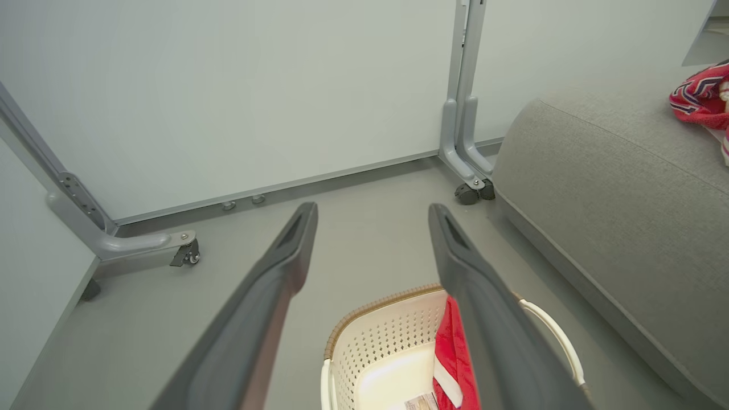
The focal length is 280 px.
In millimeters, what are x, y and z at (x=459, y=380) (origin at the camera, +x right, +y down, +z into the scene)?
(139, 273, 401)

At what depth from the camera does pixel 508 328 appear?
6.1cm

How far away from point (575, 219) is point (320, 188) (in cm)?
65.4

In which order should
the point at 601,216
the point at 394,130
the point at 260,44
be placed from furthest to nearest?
the point at 394,130 > the point at 260,44 > the point at 601,216

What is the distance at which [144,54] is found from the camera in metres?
0.52

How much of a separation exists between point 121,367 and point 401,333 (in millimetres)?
537

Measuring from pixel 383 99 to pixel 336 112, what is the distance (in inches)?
5.09

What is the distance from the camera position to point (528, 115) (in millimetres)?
543

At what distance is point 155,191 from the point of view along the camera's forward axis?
2.257ft

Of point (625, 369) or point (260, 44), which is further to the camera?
point (260, 44)

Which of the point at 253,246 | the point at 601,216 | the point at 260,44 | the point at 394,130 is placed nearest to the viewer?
the point at 601,216

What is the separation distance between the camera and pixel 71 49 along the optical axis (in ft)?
1.57

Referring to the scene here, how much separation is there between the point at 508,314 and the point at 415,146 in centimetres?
81.1

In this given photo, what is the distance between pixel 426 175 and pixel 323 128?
369 millimetres

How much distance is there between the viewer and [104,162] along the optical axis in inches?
24.10

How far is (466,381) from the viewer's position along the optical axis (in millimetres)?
388

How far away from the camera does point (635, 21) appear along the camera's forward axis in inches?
31.84

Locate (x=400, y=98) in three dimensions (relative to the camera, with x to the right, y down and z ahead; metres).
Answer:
(0.094, -0.258, 0.742)

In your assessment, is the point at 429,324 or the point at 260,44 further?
the point at 260,44

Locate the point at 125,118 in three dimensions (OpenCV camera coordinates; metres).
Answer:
(-0.516, -0.164, 0.576)

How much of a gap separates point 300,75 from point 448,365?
64.3 cm

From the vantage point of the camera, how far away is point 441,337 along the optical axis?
448 mm

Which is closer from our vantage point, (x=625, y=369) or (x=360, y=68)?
(x=625, y=369)
